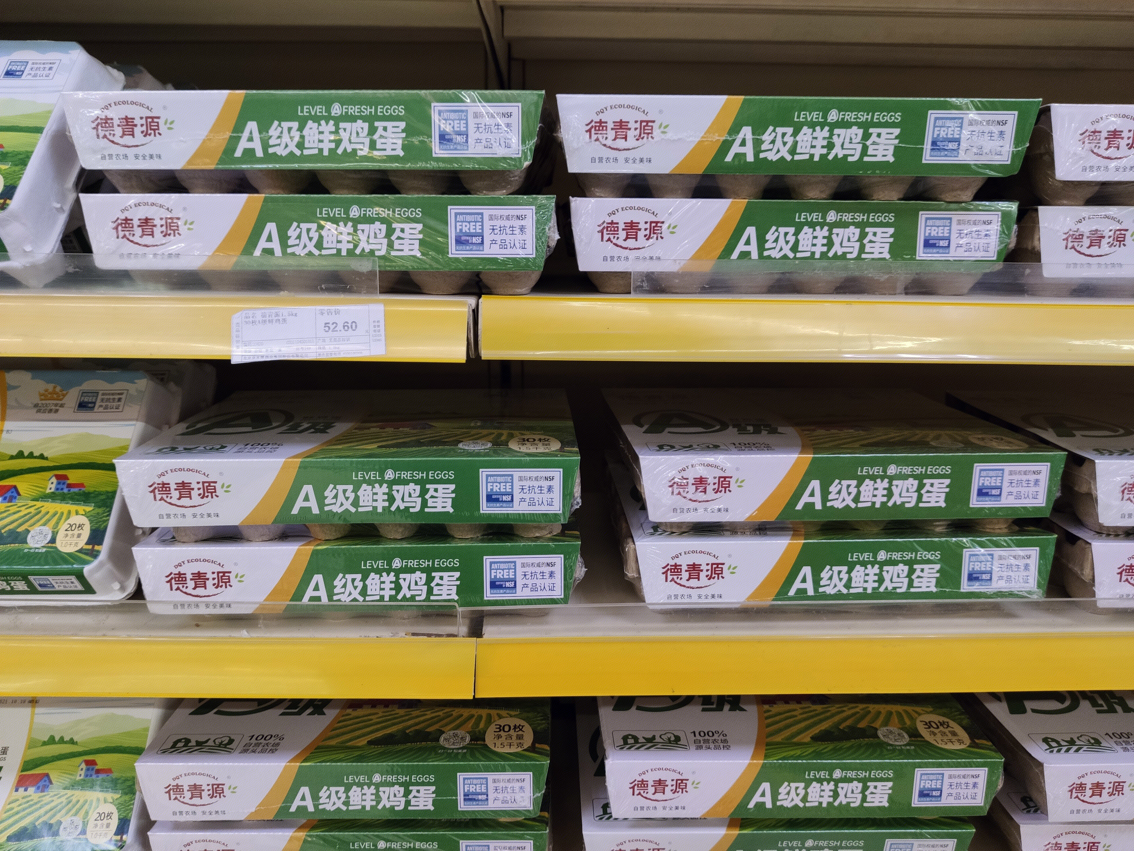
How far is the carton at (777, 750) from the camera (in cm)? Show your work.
Endpoints: (606, 755), (1001, 755)
True size ≈ 35.7 cm
Apparent size = 1001 - 606 = 395 px
Focal length ≈ 850 px
Distance = focal length * true size / apparent size = 850 * 35.7 / 395 = 76.8 cm
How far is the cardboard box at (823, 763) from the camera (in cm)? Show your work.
Endpoints: (604, 755), (1001, 755)
True size ≈ 35.9 cm
Apparent size = 1001 - 604 = 397 px
Distance = focal length * true size / apparent size = 850 * 35.9 / 397 = 76.9 cm
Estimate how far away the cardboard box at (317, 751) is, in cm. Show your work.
Endpoints: (138, 759), (549, 759)
True size ≈ 36.6 cm
Apparent size = 549 - 138 = 411 px
Distance = focal length * true size / apparent size = 850 * 36.6 / 411 = 75.7 cm
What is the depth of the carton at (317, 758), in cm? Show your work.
Endpoints: (137, 761), (549, 761)
True size ≈ 36.6 cm
Apparent size = 549 - 137 = 412 px
Distance = focal length * true size / apparent size = 850 * 36.6 / 412 = 75.5 cm
